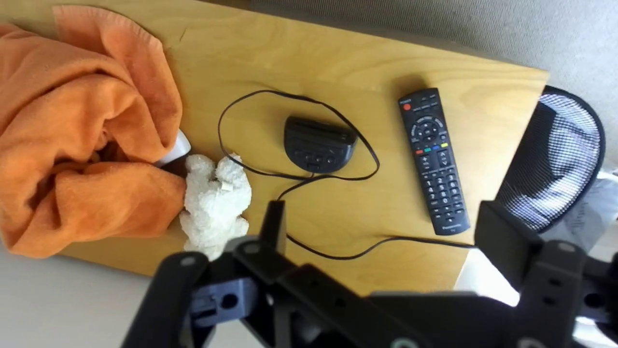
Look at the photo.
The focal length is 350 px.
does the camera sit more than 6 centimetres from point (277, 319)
Yep
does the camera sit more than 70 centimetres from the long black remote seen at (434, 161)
Nope
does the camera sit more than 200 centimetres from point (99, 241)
Nope
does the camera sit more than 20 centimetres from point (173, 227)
Yep
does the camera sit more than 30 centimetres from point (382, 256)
Yep
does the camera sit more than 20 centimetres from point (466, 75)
Yep
